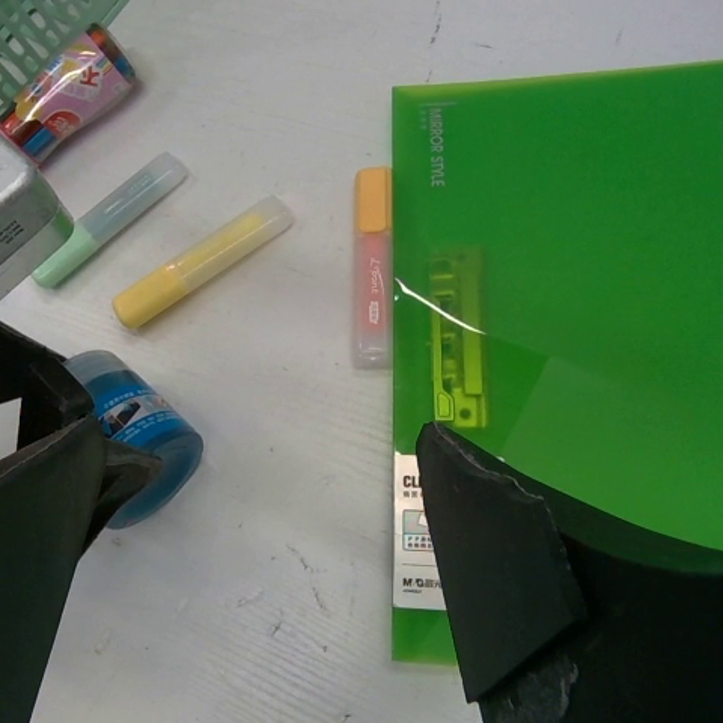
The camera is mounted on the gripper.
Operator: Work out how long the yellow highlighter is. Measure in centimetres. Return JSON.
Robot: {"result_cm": 11.7}
